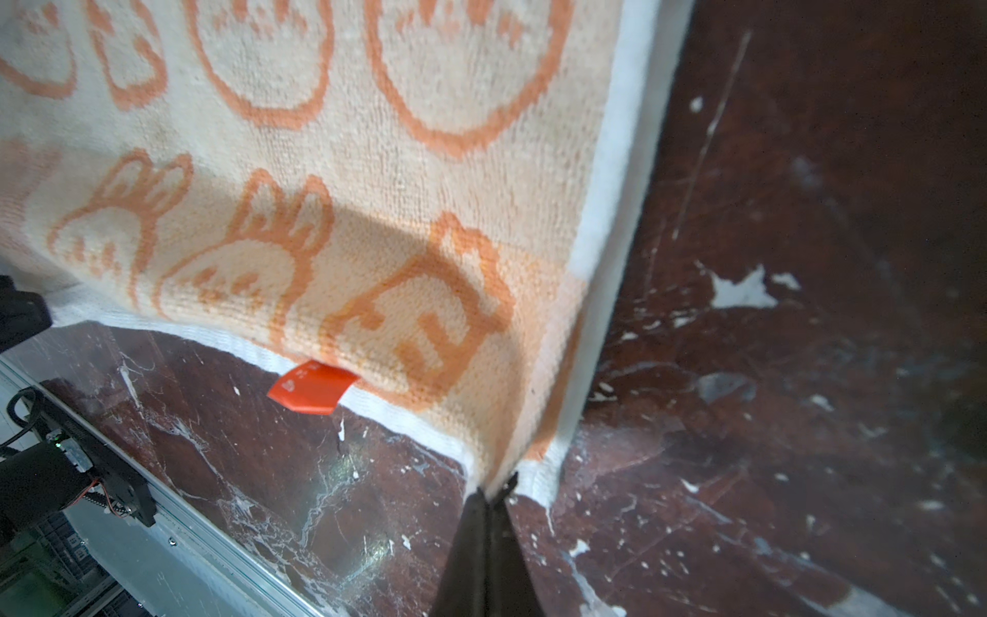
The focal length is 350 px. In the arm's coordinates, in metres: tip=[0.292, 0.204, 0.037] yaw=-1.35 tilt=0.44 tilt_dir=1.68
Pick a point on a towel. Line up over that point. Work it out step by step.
Towel: pixel (351, 185)
Where the gripper would land: (513, 435)
Error right in the image ≈ -0.049 m
Error up in the image ≈ 0.075 m
Image right, in the arm's axes = (cos(yaw), sin(yaw)) = (cos(-1.35), sin(-1.35)) = (0.219, -0.976)
Image up, in the arm's axes = (-sin(yaw), cos(yaw)) = (0.976, 0.219)
Move = error right × image right + error up × image up = -0.049 × (0.219, -0.976) + 0.075 × (0.976, 0.219) = (0.062, 0.064) m
New position = tip + move = (0.292, 0.204) + (0.062, 0.064) = (0.354, 0.268) m
Length of the move = √(0.062² + 0.064²) = 0.089 m
Lined up before moving (within 0.02 m)? 0.089 ≥ 0.02, so no
